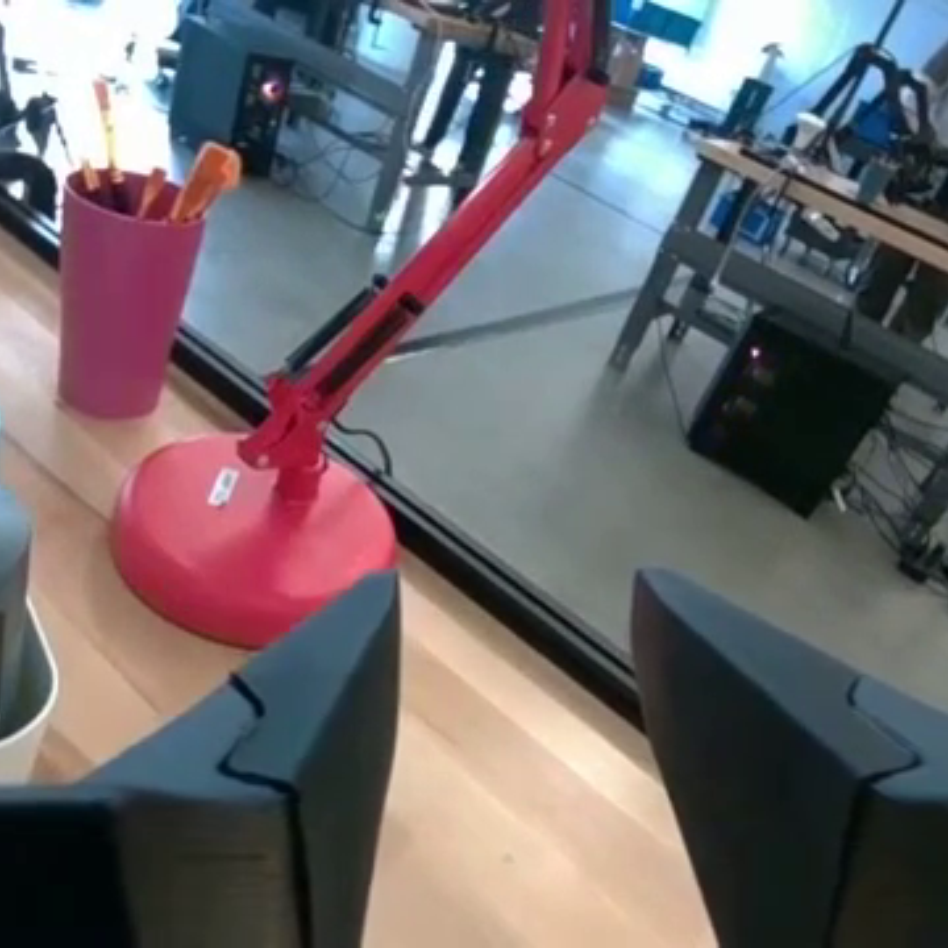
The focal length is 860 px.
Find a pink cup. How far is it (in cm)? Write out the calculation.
Pixel: (127, 259)
Endpoints: (61, 293), (179, 306)
Apparent size = sqrt((179 - 61)**2 + (306 - 293)**2) = 119 px
True size ~ 6.4 cm
Distance = focal length * true size / apparent size = 860 * 6.4 / 119 = 46.3 cm
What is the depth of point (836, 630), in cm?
216.0
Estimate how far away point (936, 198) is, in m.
2.875
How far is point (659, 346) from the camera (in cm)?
342.6
